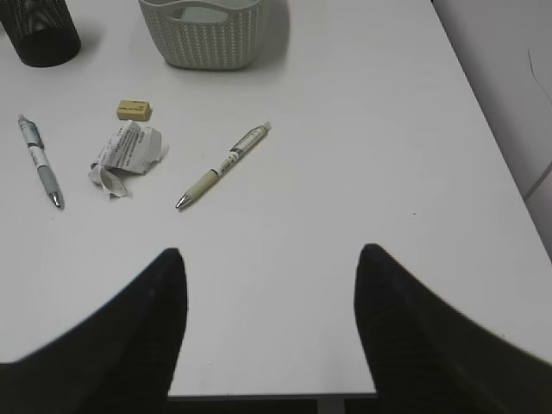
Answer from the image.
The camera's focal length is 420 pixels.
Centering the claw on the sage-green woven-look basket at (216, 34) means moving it 0.057 m left and 0.035 m up.
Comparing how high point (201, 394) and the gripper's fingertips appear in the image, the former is lower.
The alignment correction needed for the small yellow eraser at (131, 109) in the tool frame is 0.151 m left and 0.040 m down.
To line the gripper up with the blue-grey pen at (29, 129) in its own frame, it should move 0.252 m left and 0.054 m down.
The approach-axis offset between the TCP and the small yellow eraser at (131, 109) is 0.374 m.
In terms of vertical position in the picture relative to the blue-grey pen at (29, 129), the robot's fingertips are further down.
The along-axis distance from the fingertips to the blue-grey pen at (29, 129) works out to 0.347 m.
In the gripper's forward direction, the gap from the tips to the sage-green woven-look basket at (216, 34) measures 0.416 m.
